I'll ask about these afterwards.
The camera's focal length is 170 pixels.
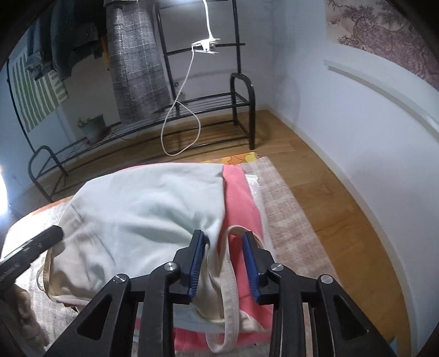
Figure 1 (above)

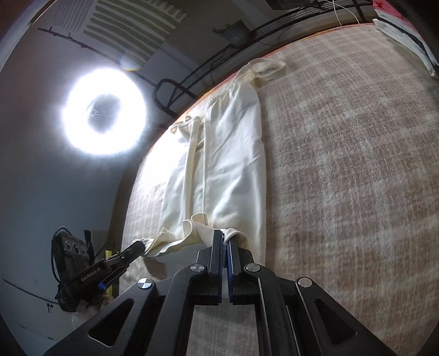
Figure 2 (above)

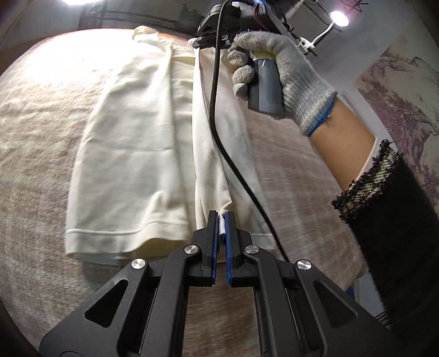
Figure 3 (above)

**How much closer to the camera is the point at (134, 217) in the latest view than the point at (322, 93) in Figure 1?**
482 millimetres

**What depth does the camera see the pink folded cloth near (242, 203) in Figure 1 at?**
approx. 146 millimetres

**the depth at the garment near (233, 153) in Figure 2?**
approx. 202 millimetres

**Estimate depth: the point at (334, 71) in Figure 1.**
approx. 465 millimetres

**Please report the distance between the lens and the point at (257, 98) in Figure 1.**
approx. 1155 millimetres

